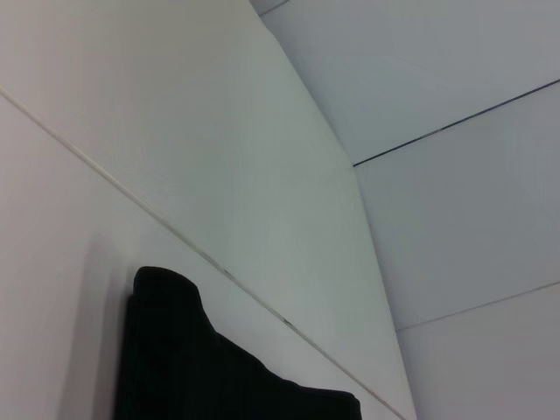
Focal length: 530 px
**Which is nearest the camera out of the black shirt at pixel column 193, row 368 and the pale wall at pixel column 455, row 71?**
the black shirt

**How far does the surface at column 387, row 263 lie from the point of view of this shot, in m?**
1.067 m

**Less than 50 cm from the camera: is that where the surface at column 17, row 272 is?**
yes

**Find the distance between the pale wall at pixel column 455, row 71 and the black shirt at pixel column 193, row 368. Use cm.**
90.2 cm

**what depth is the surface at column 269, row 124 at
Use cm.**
70.9 cm

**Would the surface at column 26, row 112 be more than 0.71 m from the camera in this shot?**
no

